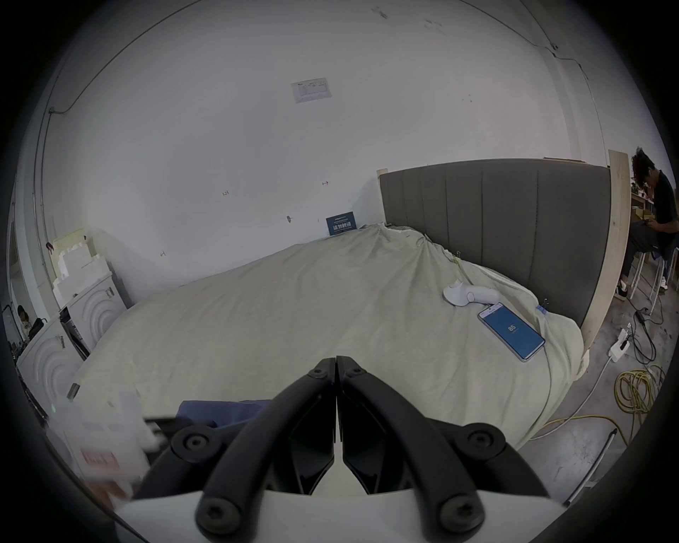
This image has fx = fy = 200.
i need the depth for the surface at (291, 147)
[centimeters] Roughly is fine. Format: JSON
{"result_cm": 102}

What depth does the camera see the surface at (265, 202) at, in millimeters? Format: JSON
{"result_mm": 1109}

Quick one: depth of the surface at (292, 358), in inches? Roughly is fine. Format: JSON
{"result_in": 15}

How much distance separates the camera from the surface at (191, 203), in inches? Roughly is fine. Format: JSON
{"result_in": 39}

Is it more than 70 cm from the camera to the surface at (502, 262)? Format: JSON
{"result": false}

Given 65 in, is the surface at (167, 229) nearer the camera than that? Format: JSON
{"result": true}

